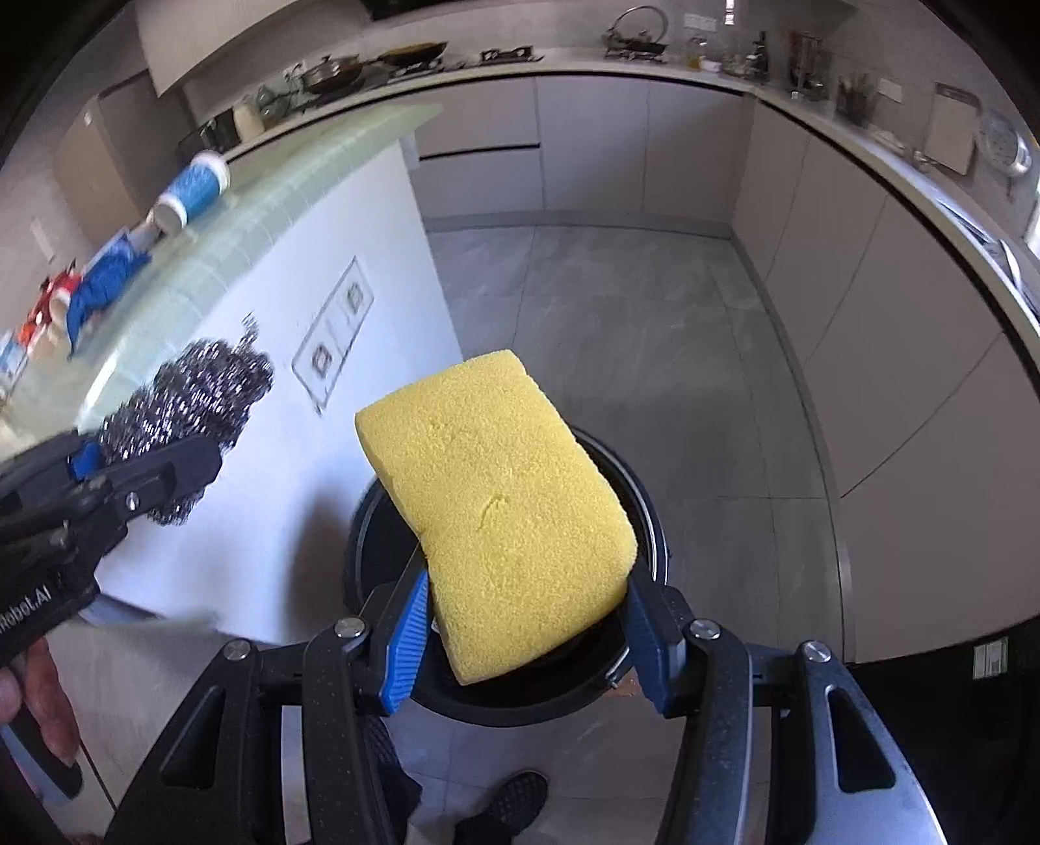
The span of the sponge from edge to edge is 2.2 inches.
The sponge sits 4.2 inches from the camera.
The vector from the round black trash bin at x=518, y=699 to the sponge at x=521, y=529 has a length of 7.6 inches.
